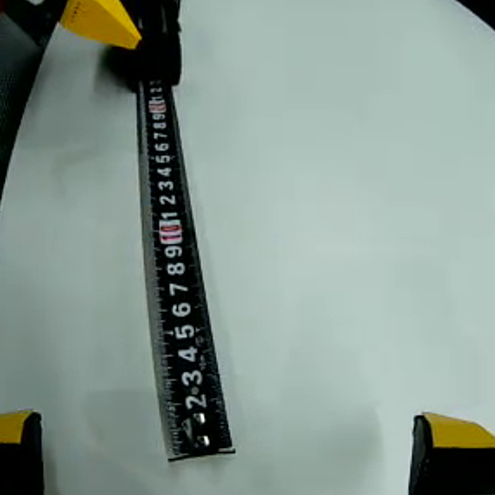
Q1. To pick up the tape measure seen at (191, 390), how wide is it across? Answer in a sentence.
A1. The width of the tape measure seen at (191, 390) is 0.024 metres.

